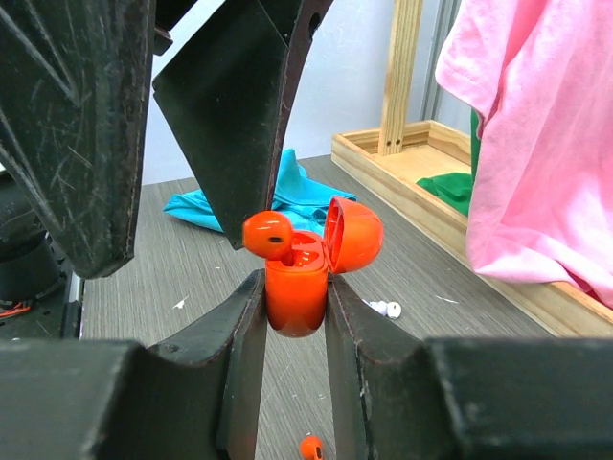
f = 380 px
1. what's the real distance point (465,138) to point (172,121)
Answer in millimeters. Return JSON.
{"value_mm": 678}
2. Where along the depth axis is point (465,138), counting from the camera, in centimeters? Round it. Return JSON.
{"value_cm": 70}
